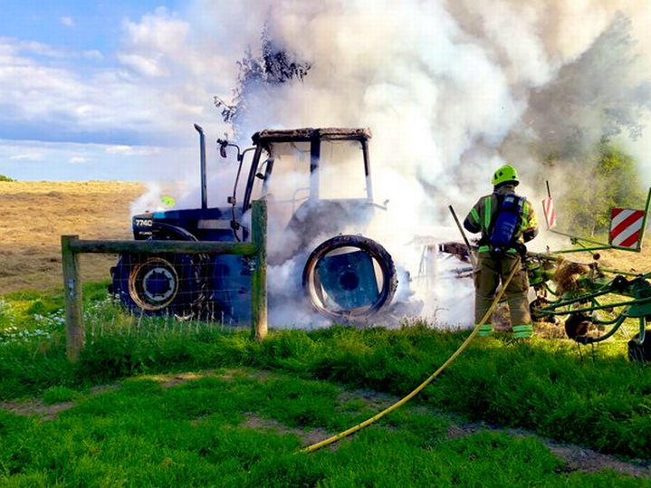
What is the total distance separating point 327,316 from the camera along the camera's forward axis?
696cm

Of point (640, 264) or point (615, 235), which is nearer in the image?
point (615, 235)

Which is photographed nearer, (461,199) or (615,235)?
(615,235)

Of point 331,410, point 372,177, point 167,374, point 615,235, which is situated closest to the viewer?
point 331,410

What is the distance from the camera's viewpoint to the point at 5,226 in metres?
18.2

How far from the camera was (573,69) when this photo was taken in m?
14.7

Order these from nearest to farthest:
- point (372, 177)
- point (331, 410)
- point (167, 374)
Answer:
point (331, 410) < point (167, 374) < point (372, 177)

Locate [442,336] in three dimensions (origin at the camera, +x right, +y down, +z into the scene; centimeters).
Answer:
(116, 92, 588)

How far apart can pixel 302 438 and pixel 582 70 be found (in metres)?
13.7

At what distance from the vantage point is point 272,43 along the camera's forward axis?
523 inches

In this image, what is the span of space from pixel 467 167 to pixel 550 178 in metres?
2.94

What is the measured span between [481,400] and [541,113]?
12191 mm

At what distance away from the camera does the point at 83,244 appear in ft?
18.3

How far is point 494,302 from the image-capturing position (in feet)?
18.6

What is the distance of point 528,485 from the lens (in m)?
3.23

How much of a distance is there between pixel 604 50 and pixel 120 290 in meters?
12.9

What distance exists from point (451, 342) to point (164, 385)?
2.65m

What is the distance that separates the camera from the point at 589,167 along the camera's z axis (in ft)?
50.2

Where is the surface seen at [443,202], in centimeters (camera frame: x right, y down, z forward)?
(241, -85, 1209)

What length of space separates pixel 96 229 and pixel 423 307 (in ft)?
44.4

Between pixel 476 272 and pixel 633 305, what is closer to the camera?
pixel 633 305

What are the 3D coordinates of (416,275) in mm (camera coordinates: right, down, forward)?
(1166, 409, 7614)

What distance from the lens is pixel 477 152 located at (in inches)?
551
